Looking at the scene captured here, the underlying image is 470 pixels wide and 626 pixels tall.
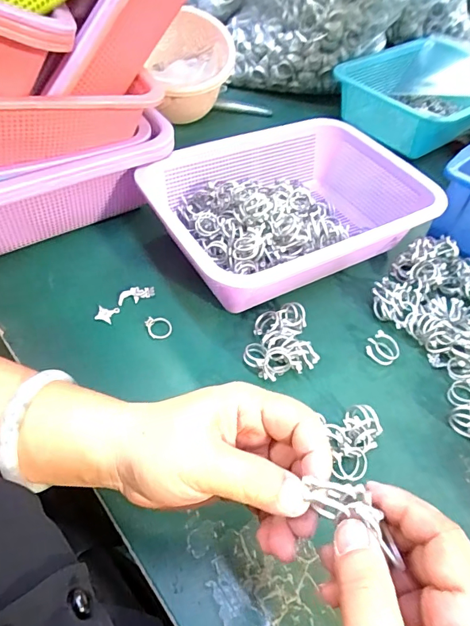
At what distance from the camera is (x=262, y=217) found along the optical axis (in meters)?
0.390

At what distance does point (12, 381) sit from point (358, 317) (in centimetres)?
29.9

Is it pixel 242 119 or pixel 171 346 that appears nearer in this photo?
pixel 171 346

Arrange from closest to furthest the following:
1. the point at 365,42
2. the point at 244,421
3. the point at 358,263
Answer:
the point at 244,421
the point at 358,263
the point at 365,42

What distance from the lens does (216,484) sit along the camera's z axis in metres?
0.197

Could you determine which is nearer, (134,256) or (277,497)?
(277,497)

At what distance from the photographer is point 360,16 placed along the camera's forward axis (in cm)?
60.4

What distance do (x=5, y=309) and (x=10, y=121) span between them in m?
0.158

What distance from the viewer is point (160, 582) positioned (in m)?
0.262

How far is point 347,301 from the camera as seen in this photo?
1.385 feet

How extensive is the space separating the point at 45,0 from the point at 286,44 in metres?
0.424

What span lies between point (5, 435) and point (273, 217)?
28.0 centimetres

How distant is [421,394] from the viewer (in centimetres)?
36.2

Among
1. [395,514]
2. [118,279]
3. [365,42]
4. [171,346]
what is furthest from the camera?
[365,42]

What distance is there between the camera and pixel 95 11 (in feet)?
1.107

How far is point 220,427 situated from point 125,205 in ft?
1.056

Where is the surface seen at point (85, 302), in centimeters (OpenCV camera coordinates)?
(-13.6, -0.9, 39.0)

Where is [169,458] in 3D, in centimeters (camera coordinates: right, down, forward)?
(-3.1, 6.9, 20.3)

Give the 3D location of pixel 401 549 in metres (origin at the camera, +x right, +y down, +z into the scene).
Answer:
(0.080, 0.114, 0.206)

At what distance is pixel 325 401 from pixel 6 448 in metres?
0.230

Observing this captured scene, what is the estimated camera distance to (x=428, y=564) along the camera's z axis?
17.7 centimetres

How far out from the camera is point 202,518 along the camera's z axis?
0.935 feet

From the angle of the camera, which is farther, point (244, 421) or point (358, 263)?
point (358, 263)
